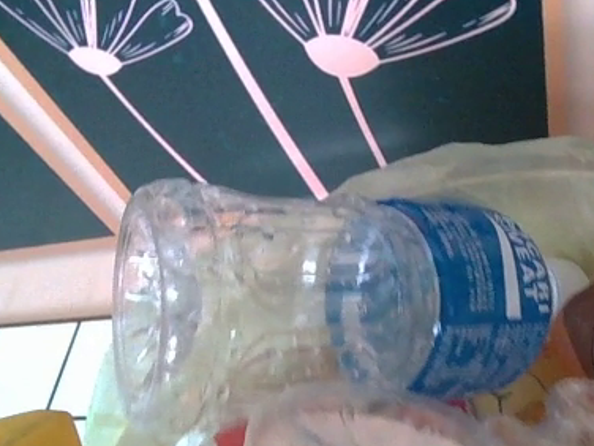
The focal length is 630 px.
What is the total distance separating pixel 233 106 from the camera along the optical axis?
407 millimetres

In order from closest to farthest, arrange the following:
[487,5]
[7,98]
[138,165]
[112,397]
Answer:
[112,397] → [487,5] → [7,98] → [138,165]

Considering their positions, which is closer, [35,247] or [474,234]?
[474,234]

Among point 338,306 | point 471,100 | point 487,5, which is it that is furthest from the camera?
point 471,100

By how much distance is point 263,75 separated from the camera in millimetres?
382

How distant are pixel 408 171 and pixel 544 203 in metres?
0.048

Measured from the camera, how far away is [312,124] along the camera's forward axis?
0.410 m

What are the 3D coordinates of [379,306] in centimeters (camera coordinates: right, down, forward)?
(2.2, 2.2, 16.4)

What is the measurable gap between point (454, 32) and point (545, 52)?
55 millimetres

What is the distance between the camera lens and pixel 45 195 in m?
0.504

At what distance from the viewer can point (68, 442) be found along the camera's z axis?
96 millimetres

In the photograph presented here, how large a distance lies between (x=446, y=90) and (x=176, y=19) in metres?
0.163

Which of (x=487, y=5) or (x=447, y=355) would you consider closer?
(x=447, y=355)

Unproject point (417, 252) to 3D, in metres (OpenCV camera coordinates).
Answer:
(0.033, 0.008, 0.168)

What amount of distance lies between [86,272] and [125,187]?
0.141 metres

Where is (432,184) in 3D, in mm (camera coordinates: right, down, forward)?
(47, -13, 211)

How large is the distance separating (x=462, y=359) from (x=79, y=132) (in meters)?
0.348

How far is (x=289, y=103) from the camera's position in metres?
0.398

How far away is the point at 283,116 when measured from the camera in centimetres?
40.8

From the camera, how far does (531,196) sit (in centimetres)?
20.2

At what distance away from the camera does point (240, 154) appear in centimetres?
44.2

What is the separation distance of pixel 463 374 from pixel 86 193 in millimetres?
390
